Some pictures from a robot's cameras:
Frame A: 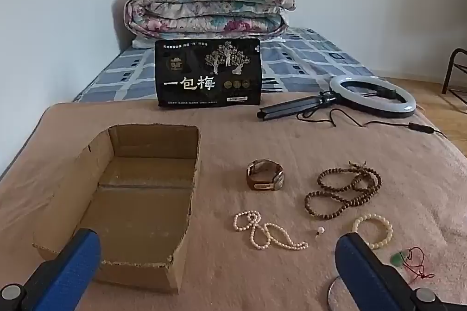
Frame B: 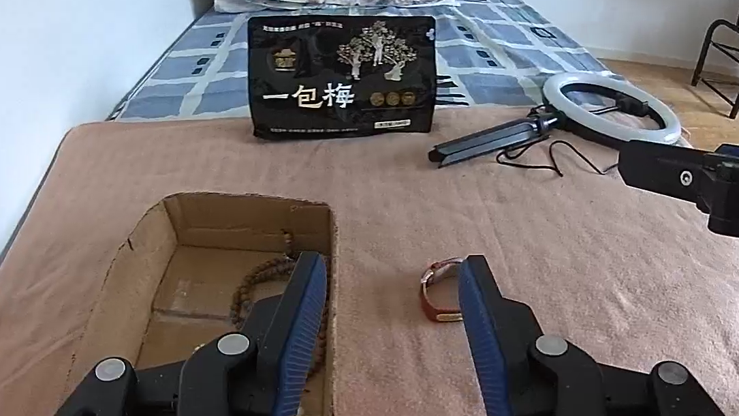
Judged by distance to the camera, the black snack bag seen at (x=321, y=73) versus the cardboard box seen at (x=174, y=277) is farther.
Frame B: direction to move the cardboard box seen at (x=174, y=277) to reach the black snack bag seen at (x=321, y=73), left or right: right
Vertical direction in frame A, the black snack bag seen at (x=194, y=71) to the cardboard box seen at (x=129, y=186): down.
